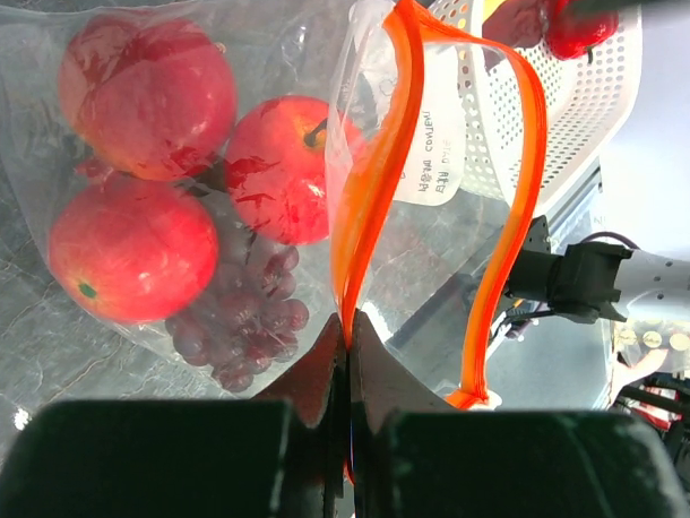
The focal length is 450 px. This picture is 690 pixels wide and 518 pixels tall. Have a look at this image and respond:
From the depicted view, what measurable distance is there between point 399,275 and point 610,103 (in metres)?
0.39

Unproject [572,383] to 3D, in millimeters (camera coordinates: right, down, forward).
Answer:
(415, 228, 790)

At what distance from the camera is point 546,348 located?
69.7 centimetres

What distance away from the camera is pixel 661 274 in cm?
42.6

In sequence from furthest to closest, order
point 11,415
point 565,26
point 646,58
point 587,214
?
point 587,214, point 646,58, point 565,26, point 11,415

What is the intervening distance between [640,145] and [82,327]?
0.77 meters

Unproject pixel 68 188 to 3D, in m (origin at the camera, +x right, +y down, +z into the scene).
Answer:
(-0.159, -0.041, 0.256)

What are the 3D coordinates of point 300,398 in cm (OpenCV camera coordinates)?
(-0.8, 2.5, 7.9)

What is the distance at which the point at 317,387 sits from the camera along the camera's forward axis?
8.5cm

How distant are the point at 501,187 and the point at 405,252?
11.2 centimetres

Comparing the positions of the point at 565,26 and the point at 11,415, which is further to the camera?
the point at 565,26

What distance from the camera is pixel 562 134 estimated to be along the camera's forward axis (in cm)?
56.4

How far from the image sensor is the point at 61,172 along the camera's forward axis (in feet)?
0.83

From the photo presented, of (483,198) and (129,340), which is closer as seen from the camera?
(129,340)

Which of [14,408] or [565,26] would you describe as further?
[565,26]

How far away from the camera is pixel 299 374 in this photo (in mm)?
92

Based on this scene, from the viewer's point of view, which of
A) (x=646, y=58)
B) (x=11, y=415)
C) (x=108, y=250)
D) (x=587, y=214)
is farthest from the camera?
(x=587, y=214)

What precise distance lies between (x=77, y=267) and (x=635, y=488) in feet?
0.77

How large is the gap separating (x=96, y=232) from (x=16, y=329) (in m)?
0.09

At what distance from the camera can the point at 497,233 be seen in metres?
0.56

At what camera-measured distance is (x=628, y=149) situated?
0.69 meters

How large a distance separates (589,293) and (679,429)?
365.0cm

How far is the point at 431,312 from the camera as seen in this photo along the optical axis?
49.2 centimetres
